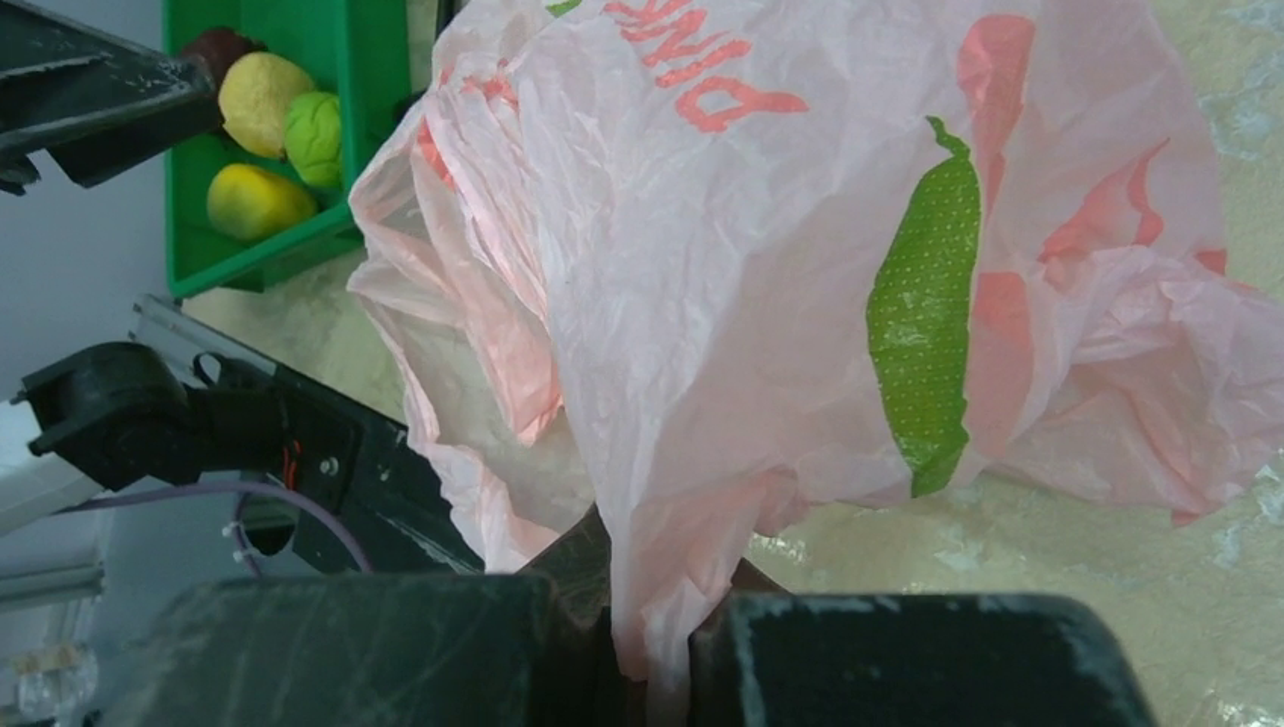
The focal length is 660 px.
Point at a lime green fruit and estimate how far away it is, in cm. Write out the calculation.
Location: (314, 121)
Opposite edges: (313, 91), (313, 185)
Span in pixels = 185 - 91 = 94 px
Real span: about 6.3 cm
Distance from the camera = focal length * real span / span in pixels = 660 * 6.3 / 94 = 44.2 cm
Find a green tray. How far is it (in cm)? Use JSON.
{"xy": [341, 37], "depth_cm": 42.0}
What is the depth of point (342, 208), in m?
0.408
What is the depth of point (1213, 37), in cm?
24.2
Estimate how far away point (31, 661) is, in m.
0.638
